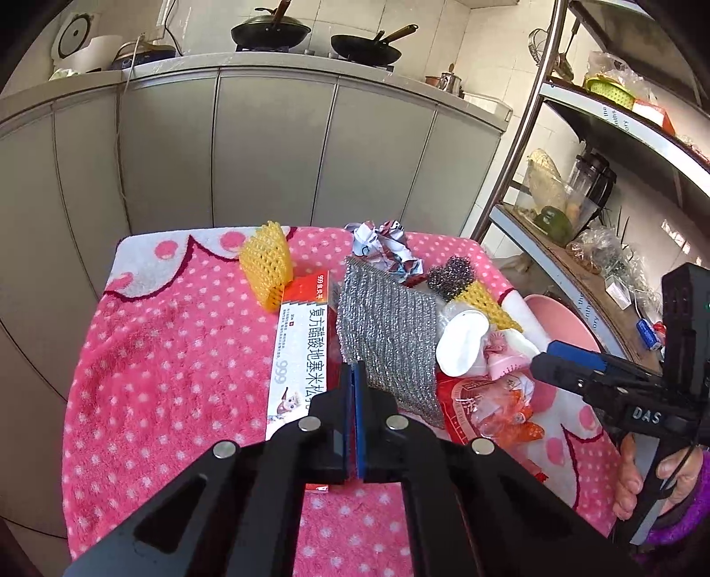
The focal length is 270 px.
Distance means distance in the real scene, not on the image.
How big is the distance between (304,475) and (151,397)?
0.159 metres

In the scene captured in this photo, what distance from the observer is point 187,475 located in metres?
0.051

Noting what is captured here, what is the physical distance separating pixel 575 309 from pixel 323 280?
0.540 meters

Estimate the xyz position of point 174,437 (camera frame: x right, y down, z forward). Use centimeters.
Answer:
(-11.8, 9.0, 13.6)

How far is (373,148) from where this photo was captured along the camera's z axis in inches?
35.33

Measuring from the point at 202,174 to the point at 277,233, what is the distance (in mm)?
810

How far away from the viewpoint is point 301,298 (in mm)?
205

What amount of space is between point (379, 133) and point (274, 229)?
0.839 meters

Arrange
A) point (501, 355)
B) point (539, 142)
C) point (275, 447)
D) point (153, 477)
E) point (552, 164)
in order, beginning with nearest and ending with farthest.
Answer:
point (275, 447) < point (153, 477) < point (501, 355) < point (552, 164) < point (539, 142)

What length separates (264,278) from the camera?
0.720 ft

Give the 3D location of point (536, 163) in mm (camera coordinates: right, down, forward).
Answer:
(449, -338, 491)

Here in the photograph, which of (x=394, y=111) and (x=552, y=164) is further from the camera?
(x=394, y=111)

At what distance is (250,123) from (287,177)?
25.0 cm

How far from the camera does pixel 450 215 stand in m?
1.215

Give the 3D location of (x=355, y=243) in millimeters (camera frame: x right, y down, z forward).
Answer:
(3, -61, 281)

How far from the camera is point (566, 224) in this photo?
502mm

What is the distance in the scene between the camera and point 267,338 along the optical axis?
216 millimetres

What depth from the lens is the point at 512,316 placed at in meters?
0.312

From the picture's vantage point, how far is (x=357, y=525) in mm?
126

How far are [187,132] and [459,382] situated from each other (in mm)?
999

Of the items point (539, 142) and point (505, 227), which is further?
point (539, 142)

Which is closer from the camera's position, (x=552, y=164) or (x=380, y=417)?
(x=380, y=417)

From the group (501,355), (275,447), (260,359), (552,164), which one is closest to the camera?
(275,447)
